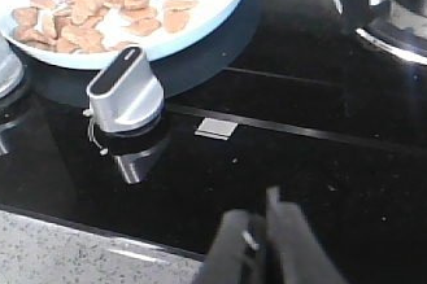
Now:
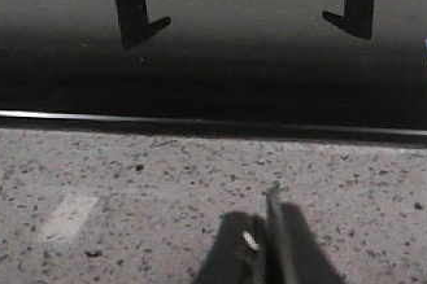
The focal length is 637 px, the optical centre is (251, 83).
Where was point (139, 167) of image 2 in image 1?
out of view
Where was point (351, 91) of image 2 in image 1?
out of view
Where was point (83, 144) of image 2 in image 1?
out of view
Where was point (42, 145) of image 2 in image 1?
out of view
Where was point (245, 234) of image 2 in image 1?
on the gripper
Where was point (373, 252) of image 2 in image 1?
out of view
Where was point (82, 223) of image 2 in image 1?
out of view
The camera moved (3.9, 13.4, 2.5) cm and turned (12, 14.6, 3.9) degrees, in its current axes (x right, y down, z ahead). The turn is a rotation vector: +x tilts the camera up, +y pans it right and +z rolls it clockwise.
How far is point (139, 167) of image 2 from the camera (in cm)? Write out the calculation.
Match in image 1: out of view, so can't triangulate
Depth by eye ≈ 21.9 cm
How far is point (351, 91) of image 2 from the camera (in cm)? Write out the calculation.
Match in image 1: out of view, so can't triangulate
Depth by eye ≈ 24.7 cm
